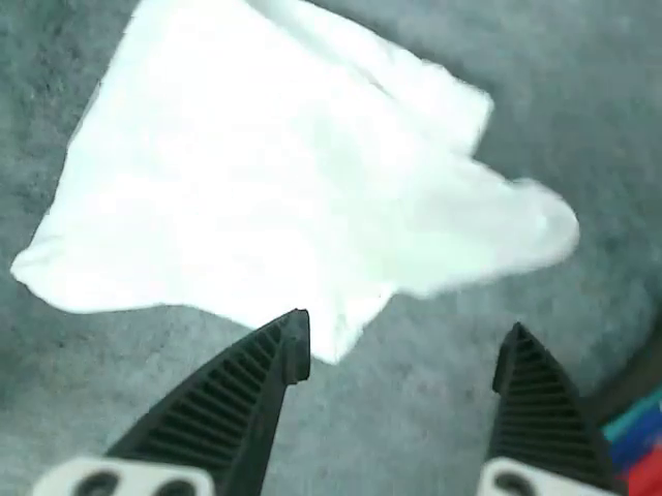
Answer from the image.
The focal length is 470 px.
<question>Does point (x=628, y=229) appear deeper in the image than point (x=590, y=436)?</question>
<answer>Yes</answer>
<question>Depth to point (x=374, y=296), please. [centimeters]</question>
<answer>22.0 cm</answer>
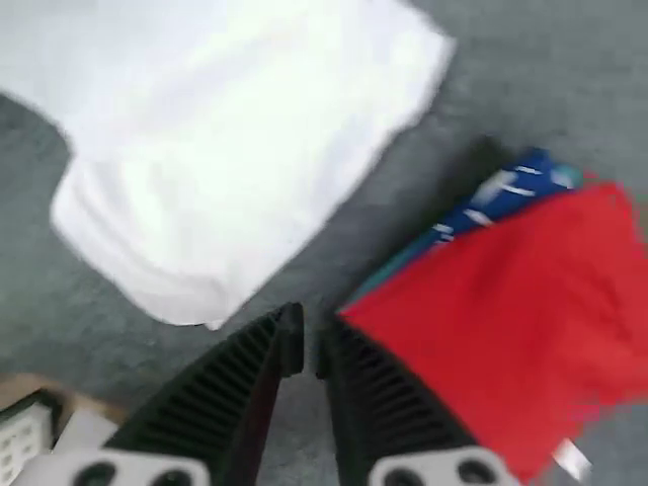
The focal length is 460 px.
<question>Does point (x=436, y=29) appear deeper in the image than point (x=93, y=74)?</question>
<answer>Yes</answer>
<question>Depth to point (x=323, y=82), please. [centimeters]</question>
<answer>26.8 cm</answer>
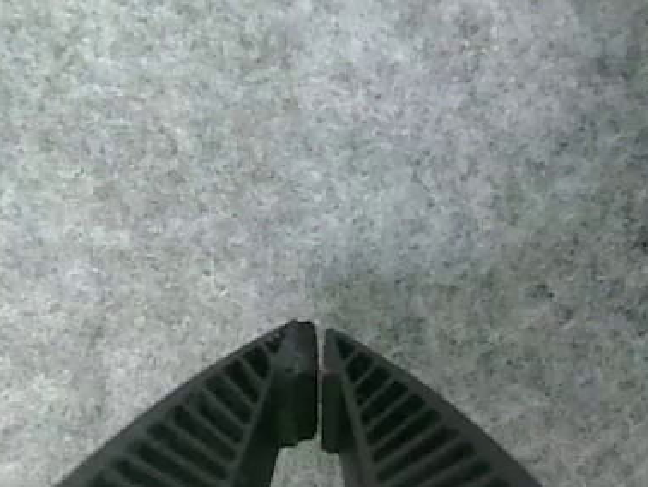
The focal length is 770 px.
<question>Does point (x=62, y=24) appear deeper in the image than point (x=91, y=480)?</question>
<answer>Yes</answer>
<question>Depth to point (x=64, y=364), please. [centimeters]</question>
<answer>14.2 cm</answer>
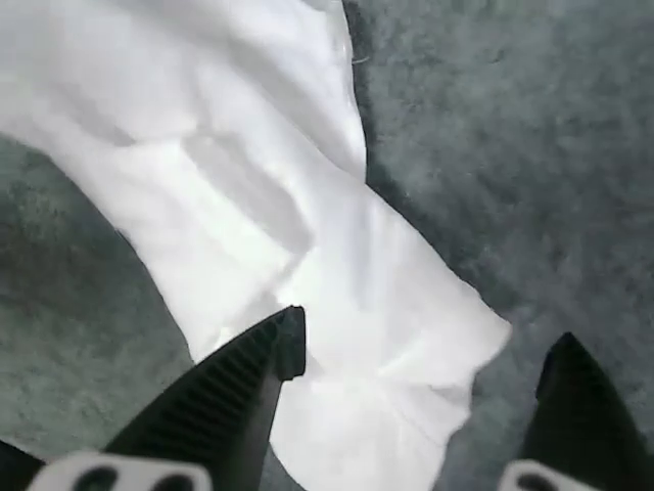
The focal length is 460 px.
<question>Does point (x=240, y=244) appear deeper in the image than point (x=2, y=406)?</question>
<answer>No</answer>
<question>Depth to point (x=534, y=81), please. [centimeters]</question>
<answer>18.3 cm</answer>
